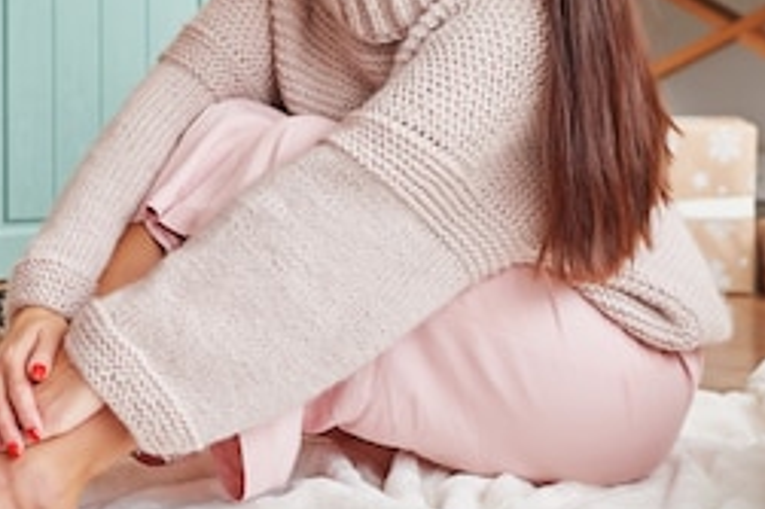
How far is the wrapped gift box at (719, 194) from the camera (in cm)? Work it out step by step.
Edges: (729, 116), (727, 294)
Actual size ≈ 24.7 cm
Apparent size = sqrt((729 - 727)^2 + (294 - 116)^2) = 178 px
Focal length ≈ 2610 px
Depth = focal length * actual size / apparent size = 2610 * 24.7 / 178 = 362.2 cm
